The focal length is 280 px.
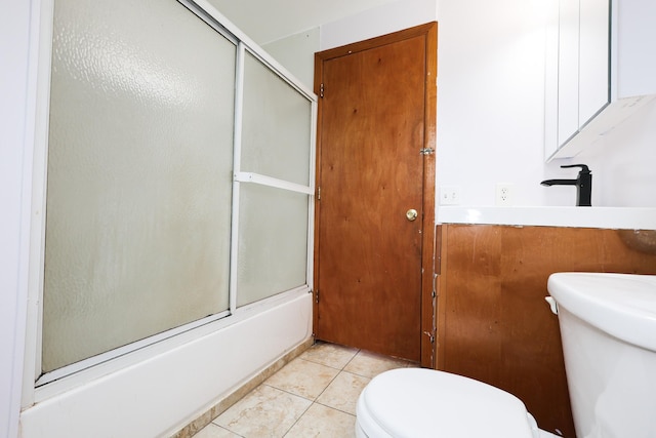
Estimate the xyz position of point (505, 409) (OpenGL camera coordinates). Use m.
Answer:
(0.38, -0.41, -0.59)

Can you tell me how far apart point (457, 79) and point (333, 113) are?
2.40ft

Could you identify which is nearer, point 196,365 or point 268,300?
point 196,365

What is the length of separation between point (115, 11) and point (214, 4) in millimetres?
1199

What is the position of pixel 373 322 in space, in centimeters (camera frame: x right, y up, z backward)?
(27, -62, -167)

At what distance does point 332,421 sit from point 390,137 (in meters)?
1.43

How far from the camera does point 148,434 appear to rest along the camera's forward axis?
0.86 m

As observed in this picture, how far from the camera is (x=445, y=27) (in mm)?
1529

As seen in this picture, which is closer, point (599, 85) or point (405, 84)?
point (599, 85)

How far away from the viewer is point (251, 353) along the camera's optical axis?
1.29 m

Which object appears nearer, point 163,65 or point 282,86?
point 163,65

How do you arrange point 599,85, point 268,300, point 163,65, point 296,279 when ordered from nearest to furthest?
1. point 599,85
2. point 163,65
3. point 268,300
4. point 296,279

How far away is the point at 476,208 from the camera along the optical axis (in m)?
1.02

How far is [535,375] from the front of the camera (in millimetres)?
933

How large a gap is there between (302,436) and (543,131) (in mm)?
1679

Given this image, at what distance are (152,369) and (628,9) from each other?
158 centimetres

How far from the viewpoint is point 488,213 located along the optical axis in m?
1.00

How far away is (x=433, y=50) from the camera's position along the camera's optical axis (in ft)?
5.05

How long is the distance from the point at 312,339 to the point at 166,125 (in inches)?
58.0

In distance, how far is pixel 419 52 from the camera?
5.16ft

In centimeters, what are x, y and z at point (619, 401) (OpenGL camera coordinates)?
(46, -29, -44)

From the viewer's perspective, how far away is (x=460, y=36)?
149cm

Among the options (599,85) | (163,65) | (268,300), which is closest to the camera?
(599,85)
